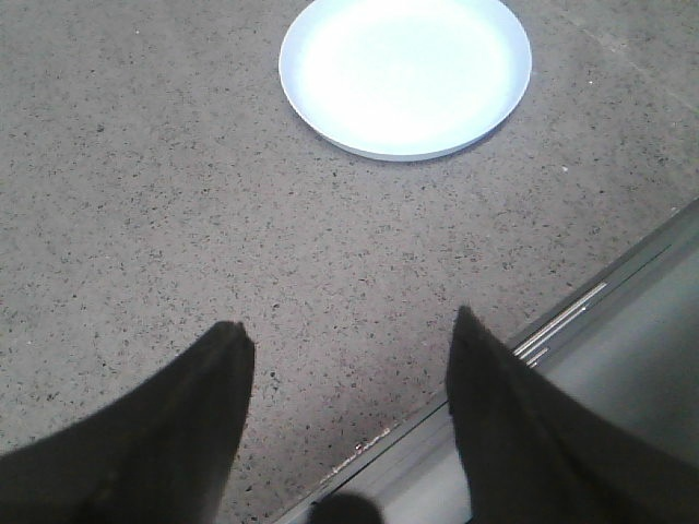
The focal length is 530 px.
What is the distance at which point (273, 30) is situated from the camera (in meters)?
0.45

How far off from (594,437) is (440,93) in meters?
0.35

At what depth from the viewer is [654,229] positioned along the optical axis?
0.34 m

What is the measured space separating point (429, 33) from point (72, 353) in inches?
13.42

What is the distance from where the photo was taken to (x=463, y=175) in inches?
14.32

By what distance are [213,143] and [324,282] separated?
5.53 inches

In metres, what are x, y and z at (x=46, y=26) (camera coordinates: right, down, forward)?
(-0.263, -0.182, 0.467)

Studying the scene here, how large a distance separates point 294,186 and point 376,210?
2.36 inches

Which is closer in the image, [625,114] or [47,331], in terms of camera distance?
[47,331]

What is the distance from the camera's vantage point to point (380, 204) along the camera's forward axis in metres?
0.36

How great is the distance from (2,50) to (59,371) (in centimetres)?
30.1

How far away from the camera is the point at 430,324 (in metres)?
0.32

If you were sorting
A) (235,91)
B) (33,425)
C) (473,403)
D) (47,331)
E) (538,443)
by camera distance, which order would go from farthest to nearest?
(235,91) > (47,331) > (33,425) > (473,403) > (538,443)

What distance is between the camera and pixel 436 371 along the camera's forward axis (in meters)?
0.30

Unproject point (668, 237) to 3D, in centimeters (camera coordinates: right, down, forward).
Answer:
(19.6, 0.0, 33.2)

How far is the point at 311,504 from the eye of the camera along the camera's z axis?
266 millimetres

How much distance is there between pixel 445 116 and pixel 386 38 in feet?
0.30

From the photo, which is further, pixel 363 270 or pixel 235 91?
pixel 235 91

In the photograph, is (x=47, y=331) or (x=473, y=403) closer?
(x=473, y=403)

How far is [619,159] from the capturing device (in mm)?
362

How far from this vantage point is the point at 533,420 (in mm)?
81

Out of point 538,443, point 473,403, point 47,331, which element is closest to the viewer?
point 538,443

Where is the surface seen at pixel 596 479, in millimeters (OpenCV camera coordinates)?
(30, 30, 66)
